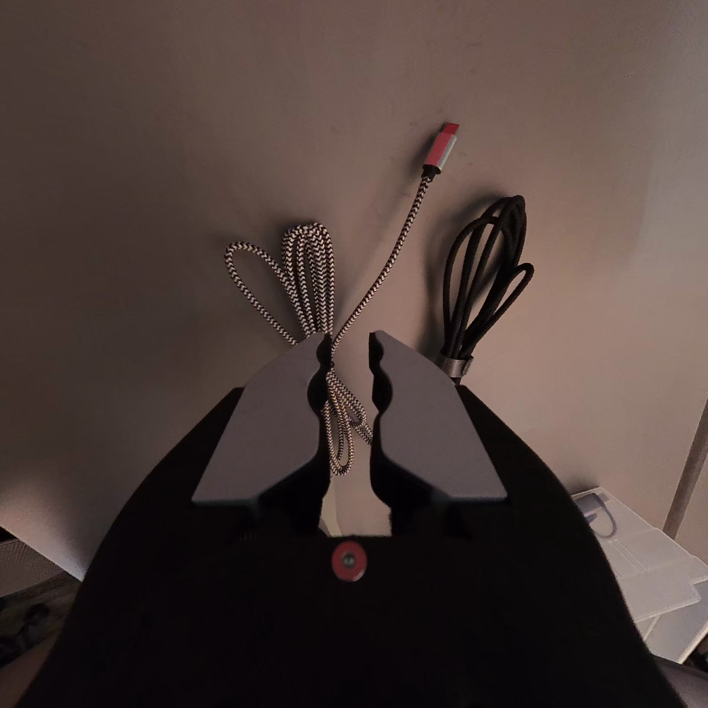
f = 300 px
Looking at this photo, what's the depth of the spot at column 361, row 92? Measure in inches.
I'd say 5.5 inches.
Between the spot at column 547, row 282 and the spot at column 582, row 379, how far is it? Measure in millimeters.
roughly 100 millimeters
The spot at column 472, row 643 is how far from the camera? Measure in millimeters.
Around 41 millimeters.
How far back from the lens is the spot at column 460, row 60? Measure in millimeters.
I'd estimate 140 millimeters.
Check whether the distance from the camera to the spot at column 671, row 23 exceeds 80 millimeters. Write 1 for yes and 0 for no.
1
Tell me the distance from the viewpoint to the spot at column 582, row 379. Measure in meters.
It's 0.243 meters away.
